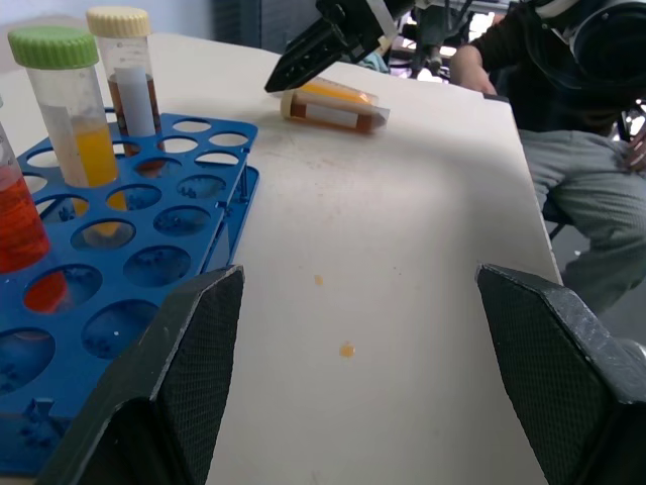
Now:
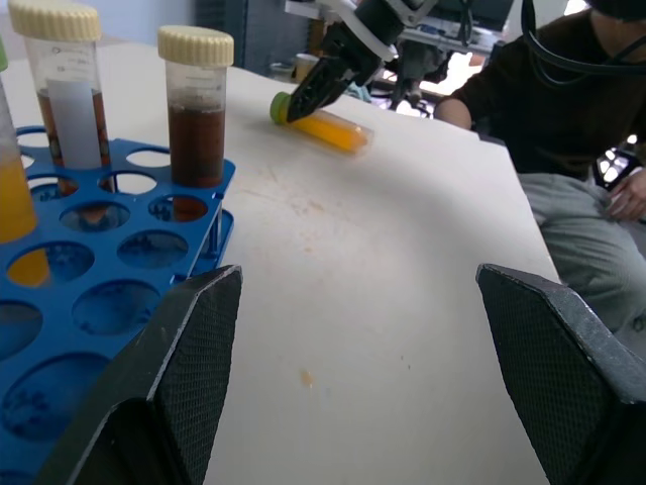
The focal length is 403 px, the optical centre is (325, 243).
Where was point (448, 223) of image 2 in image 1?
[445, 171]
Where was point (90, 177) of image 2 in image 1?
[148, 141]
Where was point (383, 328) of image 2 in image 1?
[380, 249]
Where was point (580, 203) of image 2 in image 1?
[601, 158]
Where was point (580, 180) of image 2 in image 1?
[601, 135]
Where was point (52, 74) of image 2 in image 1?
[117, 64]
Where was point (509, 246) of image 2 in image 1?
[499, 187]
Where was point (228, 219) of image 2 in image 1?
[254, 173]
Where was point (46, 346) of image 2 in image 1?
[139, 244]
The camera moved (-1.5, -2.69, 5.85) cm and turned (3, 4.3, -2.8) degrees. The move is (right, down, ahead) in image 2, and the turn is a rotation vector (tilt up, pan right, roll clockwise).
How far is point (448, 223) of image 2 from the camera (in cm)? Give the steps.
In image 1: (445, 171)
Lens distortion: small
Corrected for the turn = (445, 171) rotated by (-3, -4.3, 2.8) degrees = (415, 199)
Parallax in x = 415 − 448 = -33 px
Pixels from centre = 415 − 325 = 90 px
Depth = (focal length × move right − pixels from centre × move ahead) ÷ parallax = (403 × (-1.5) − 90 × 5.85) ÷ (-33) = (-604.5 − 526.5) ÷ (-33) = -1131 ÷ (-33) = 34.3 cm
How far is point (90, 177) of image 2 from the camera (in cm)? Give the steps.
In image 1: (148, 141)
Lens distortion: small
Corrected for the turn = (148, 141) rotated by (-3, -4.3, 2.8) degrees = (118, 150)
Parallax in x = 118 − 90 = 28 px
Pixels from centre = 118 − 325 = -207 px
Depth = (focal length × move right − pixels from centre × move ahead) ÷ parallax = (403 × (-1.5) − (-207) × 5.85) ÷ 28 = (-604.5 − (-1210.95)) ÷ 28 = 606.45 ÷ 28 = 21.7 cm
